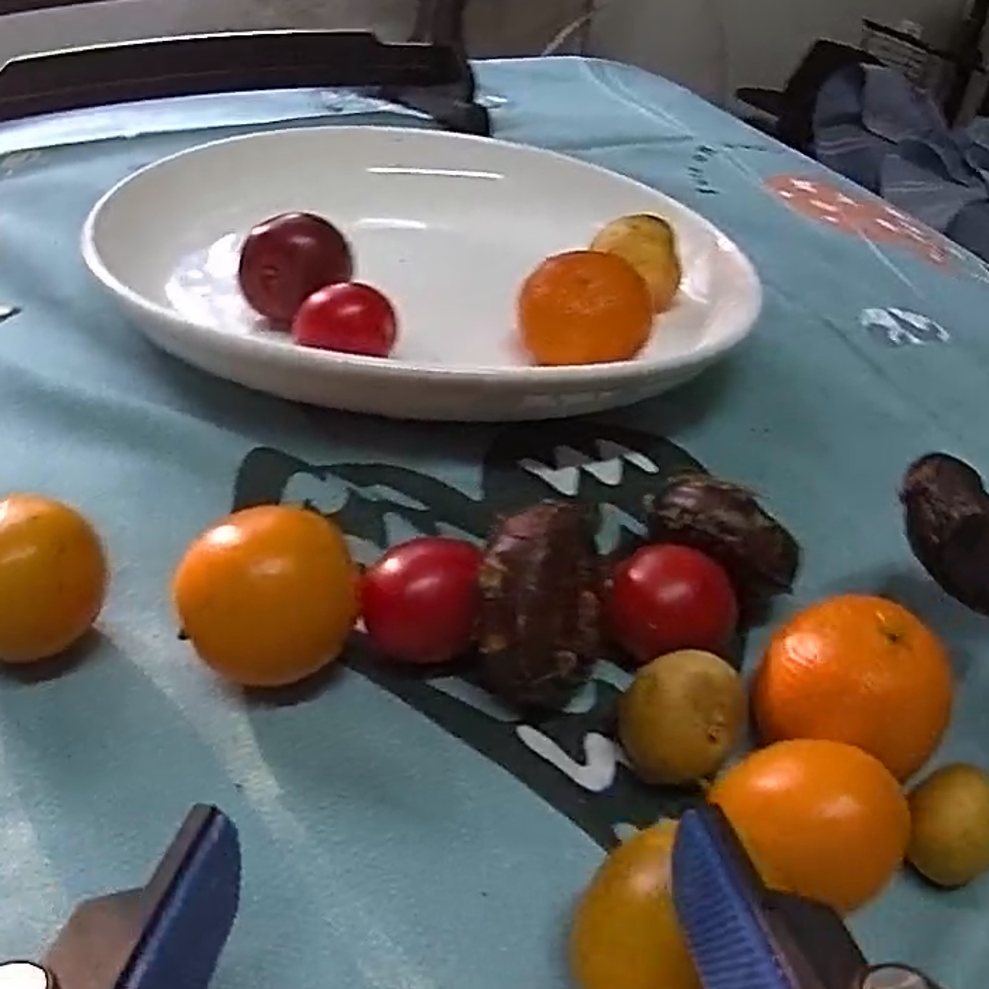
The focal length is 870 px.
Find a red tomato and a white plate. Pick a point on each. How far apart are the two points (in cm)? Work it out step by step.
Red tomato: pixel (421, 594), depth ≈ 18.2 cm
White plate: pixel (452, 217), depth ≈ 38.1 cm
Gap in the image plane ≈ 17.7 cm
Depth gap = 38.1 - 18.2 = 19.9 cm
Total distance = sqrt(gap in the image plane^2 + depth gap^2) = sqrt(17.7^2 + 19.9^2) = 26.6 cm
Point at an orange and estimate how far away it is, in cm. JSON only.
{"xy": [851, 670], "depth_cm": 16.2}
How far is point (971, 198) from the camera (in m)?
0.93
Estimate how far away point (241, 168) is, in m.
0.36
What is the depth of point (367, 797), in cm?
16.8
